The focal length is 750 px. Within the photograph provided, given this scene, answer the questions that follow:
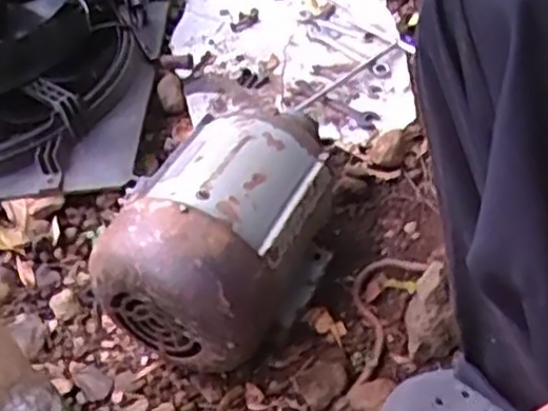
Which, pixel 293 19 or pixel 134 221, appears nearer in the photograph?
pixel 134 221

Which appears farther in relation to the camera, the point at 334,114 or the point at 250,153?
the point at 334,114

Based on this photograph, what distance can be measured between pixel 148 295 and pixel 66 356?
17.2 cm

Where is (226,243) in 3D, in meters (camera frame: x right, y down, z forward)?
(-0.039, 0.032, 0.619)

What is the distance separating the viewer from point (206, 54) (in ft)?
3.416

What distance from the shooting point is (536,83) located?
0.307m

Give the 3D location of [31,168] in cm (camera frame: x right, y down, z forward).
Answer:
(-27.7, -4.3, 85.9)

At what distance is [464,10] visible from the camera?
0.323m

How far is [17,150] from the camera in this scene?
86.5 cm

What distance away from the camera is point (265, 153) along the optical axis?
68.5cm

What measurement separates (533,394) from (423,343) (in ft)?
0.596

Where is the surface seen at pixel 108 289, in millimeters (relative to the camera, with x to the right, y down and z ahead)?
(-141, 71, 640)

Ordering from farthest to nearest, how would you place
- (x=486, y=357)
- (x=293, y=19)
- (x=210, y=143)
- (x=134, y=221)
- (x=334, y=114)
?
1. (x=293, y=19)
2. (x=334, y=114)
3. (x=210, y=143)
4. (x=134, y=221)
5. (x=486, y=357)

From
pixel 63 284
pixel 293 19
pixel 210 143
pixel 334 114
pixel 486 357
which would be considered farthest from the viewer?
pixel 293 19

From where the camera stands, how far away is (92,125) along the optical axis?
0.900 meters

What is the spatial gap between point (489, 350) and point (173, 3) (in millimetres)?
779

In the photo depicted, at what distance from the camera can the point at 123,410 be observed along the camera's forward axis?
68.9cm

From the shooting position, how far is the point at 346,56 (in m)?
1.005

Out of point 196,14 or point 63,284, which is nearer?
point 63,284

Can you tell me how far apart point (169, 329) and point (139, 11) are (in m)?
0.571

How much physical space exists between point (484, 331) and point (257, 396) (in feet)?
0.855

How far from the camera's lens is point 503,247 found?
0.352 m

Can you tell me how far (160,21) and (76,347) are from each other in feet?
1.702
